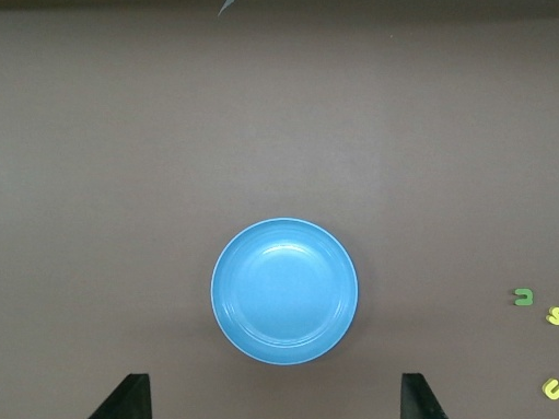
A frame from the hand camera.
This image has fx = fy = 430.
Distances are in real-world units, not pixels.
**Calculate the distance from point (297, 248) to point (267, 132). Roughly is fine. Write numbers in words.**
seventeen centimetres

**Not the pixel distance, the real one: how far is point (69, 60) from point (339, 235)? Roughly is fine. Write numbers in words.**
forty-six centimetres

**Give me the range from the camera to point (297, 248). Roughly is fine. Write numbers in words.**
fifty-nine centimetres

